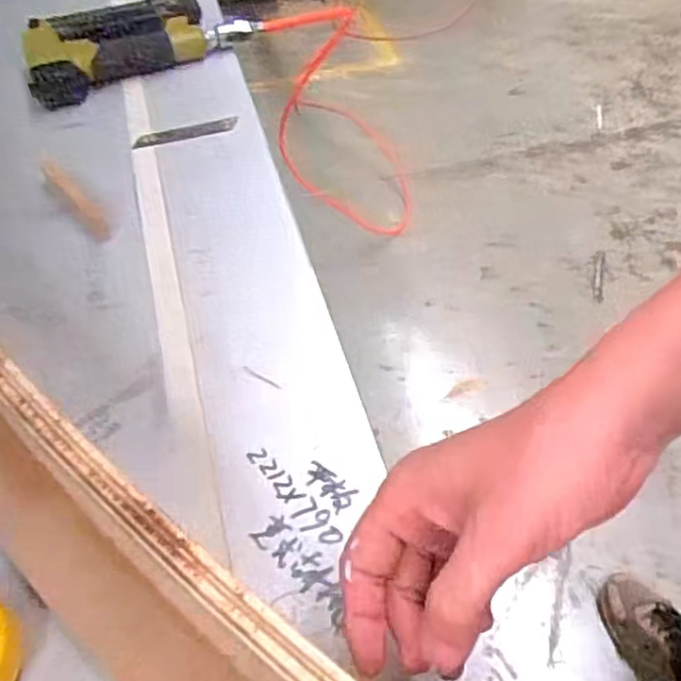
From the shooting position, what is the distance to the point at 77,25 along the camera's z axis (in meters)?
0.725

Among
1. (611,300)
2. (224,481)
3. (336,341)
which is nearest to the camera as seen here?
(224,481)

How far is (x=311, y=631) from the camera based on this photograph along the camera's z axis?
36.1 cm

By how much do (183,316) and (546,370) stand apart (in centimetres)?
114.2

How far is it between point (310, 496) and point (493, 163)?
1.700 meters

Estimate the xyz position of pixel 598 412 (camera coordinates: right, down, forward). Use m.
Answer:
(0.093, 0.026, 0.250)

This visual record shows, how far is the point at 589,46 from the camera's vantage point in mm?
2269

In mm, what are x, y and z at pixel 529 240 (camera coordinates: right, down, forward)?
(479, -255, 1752)

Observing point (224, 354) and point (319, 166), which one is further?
point (319, 166)

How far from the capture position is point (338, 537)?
0.390 metres

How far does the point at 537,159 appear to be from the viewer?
6.443 feet

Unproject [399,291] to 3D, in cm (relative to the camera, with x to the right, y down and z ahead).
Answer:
(13.9, -11.5, 163.5)

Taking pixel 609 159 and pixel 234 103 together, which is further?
pixel 609 159

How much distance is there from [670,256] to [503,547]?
1.653 metres

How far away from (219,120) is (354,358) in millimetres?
913

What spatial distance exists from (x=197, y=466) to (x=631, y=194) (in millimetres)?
1747

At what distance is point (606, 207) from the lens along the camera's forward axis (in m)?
1.826

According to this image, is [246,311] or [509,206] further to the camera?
[509,206]

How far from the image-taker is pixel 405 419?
57.63 inches

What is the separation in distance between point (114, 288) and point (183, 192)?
0.115 meters

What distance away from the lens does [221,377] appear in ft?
1.537

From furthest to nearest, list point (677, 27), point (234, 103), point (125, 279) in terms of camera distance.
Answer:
point (677, 27), point (234, 103), point (125, 279)

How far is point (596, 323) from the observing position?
1.563 m
